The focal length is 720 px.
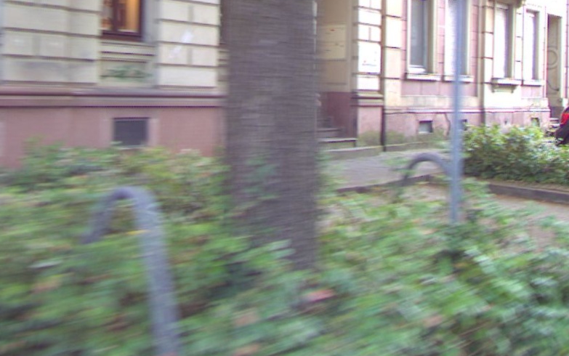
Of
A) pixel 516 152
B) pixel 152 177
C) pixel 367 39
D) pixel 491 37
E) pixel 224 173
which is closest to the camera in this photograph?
pixel 152 177

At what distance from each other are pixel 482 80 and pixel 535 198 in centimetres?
835

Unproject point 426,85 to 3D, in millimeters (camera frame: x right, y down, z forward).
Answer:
(3034, -1965, 16222)

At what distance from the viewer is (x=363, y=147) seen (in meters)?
13.5

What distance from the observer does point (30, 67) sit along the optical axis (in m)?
8.32

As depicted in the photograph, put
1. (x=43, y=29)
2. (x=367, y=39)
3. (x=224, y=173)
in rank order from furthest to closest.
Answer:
(x=367, y=39) → (x=224, y=173) → (x=43, y=29)

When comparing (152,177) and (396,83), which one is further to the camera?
(396,83)

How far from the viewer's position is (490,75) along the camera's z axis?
60.2ft

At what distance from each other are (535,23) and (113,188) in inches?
724

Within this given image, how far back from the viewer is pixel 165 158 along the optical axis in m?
5.07

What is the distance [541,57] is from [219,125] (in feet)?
43.6

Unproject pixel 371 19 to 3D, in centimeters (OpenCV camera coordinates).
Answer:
(165, -296, 1411)

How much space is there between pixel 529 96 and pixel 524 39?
1617 mm

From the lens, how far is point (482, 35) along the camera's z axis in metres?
18.1

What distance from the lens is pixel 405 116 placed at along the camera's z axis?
15.1 m

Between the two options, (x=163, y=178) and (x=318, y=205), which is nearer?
(x=163, y=178)

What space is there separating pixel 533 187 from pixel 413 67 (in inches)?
226

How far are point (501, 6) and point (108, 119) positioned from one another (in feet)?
41.7

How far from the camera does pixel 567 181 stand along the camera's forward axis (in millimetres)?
10717

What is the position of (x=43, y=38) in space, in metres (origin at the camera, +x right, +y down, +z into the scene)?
(-2.94, -1.62, 8.41)

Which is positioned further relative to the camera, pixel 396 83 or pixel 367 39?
pixel 396 83

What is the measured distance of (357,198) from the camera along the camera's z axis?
9542 millimetres

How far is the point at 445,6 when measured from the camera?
16592mm
